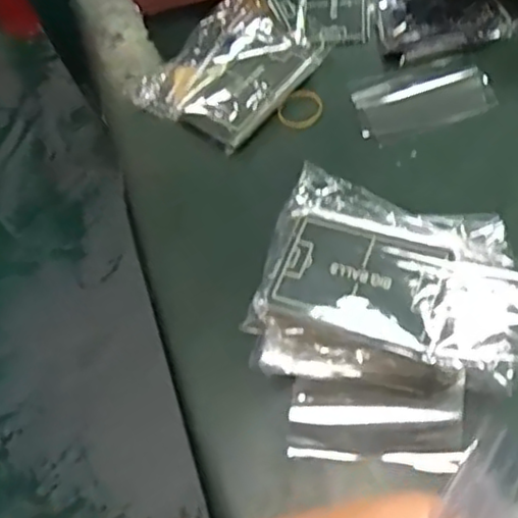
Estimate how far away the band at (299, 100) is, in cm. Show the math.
Endpoints: (317, 93), (285, 127)
Actual size ≈ 3.3 cm
Apparent size = √((317 - 285)² + (127 - 93)²) = 47 px
Focal length ≈ 690 px
Depth = focal length · actual size / apparent size = 690 · 3.3 / 47 = 48.4 cm
